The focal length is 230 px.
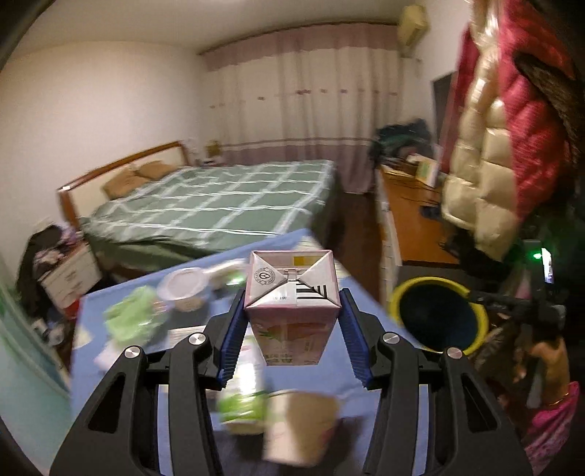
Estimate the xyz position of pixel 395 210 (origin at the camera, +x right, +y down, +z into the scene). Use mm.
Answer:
(577, -168, 1133)

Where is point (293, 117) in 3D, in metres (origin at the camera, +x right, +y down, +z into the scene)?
(0.046, -1.734, 2.816)

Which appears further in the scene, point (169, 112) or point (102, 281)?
point (169, 112)

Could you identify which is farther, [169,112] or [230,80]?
[230,80]

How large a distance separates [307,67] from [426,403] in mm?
3381

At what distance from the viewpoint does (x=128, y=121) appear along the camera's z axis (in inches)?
74.42

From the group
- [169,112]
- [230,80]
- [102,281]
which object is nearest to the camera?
[102,281]

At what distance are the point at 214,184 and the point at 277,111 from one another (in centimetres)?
170.2

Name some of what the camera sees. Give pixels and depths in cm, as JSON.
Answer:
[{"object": "open round tub", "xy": [182, 287], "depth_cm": 40.8}, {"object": "green wrapper", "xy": [131, 319], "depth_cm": 33.4}, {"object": "green-labelled container", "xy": [243, 402], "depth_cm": 19.6}, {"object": "paper cup", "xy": [300, 424], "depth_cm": 17.4}, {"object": "table", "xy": [328, 381], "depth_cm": 26.4}, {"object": "pink carton", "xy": [291, 304], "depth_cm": 9.8}]

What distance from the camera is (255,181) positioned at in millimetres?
1832

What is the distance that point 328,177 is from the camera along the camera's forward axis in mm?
1872

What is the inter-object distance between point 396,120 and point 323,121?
1012 mm

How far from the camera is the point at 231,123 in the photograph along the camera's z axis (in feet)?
10.074

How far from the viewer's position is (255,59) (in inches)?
97.45

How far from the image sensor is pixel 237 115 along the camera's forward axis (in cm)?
299.4

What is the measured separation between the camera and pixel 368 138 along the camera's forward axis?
104.64 inches

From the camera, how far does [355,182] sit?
2.975m

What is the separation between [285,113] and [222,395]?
10.742 feet
